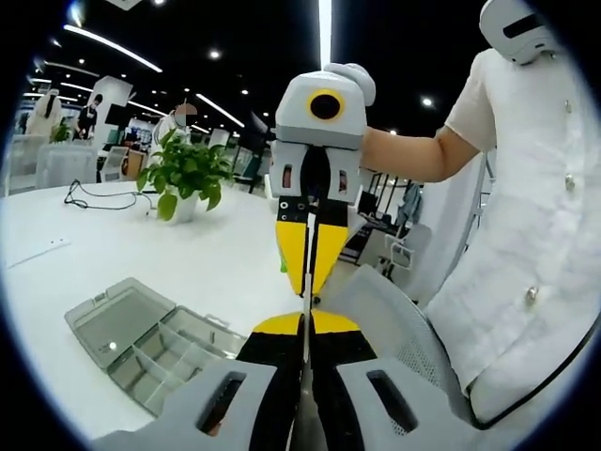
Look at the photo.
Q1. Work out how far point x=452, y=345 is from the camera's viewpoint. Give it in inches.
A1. 4.7

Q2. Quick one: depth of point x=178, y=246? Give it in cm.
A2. 44.9

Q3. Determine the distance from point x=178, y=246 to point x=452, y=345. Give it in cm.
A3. 57.9

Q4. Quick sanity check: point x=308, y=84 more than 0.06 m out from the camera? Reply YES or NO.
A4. YES

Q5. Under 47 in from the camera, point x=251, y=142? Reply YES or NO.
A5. NO

